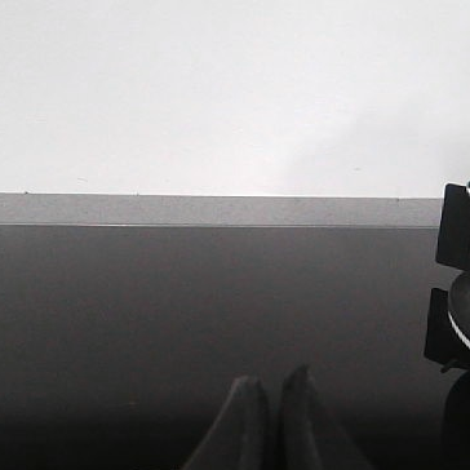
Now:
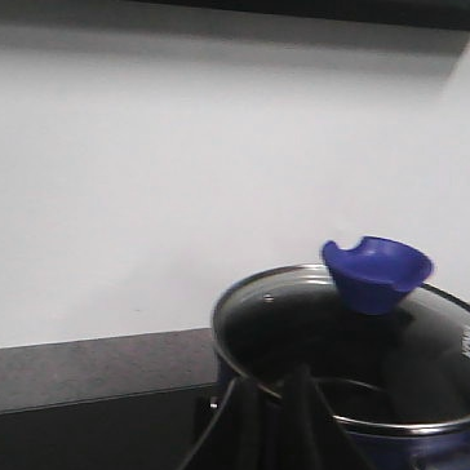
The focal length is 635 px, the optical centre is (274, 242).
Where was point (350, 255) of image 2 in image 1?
out of view
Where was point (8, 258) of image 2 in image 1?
[236, 96]
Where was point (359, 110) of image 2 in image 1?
out of view
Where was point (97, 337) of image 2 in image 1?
[315, 196]
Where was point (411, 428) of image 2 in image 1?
out of view
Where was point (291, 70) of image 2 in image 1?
out of view
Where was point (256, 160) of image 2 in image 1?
out of view
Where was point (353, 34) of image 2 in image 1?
out of view
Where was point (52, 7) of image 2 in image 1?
out of view
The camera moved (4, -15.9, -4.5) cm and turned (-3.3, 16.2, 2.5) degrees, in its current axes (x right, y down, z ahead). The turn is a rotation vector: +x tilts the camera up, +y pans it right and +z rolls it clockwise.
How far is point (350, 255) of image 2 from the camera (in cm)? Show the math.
Same point in image 1: out of view, so can't triangulate
Estimated depth ≈ 34.8 cm
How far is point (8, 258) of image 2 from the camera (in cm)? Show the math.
Same point in image 1: (236, 96)
Lens distortion: small
Without the rotation = (236, 96) rotated by (3.3, -16.2, -2.5) degrees = (38, 52)
Shift in y = 52 − 258 = -206 px
Pixels from centre = 52 − 242 = -190 px
Depth = (focal length × move down − pixels from centre × move ahead) ÷ shift = (635 × (-15.9) − (-190) × (-4.5)) ÷ (-206) = (-10096.5 − 855) ÷ (-206) = -10951.5 ÷ (-206) = 53.2 cm
